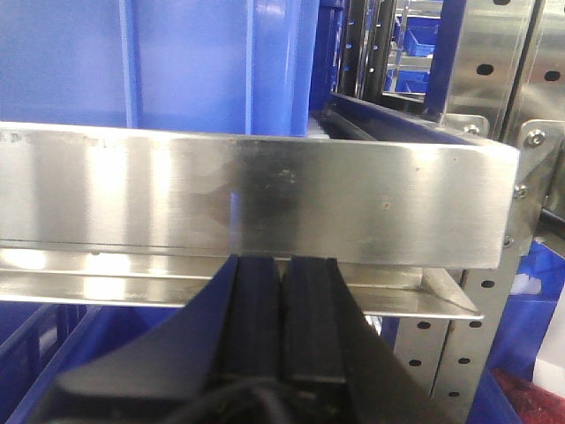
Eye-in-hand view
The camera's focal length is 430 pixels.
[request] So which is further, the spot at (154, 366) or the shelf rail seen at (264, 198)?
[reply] shelf rail seen at (264, 198)
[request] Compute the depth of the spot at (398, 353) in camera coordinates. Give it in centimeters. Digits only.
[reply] 45.6
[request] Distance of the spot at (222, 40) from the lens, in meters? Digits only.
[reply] 0.244
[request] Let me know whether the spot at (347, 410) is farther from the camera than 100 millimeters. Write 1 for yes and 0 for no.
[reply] 0
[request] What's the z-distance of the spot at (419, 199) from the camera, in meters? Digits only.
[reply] 0.231
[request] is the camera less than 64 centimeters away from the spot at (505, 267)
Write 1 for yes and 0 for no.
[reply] 1
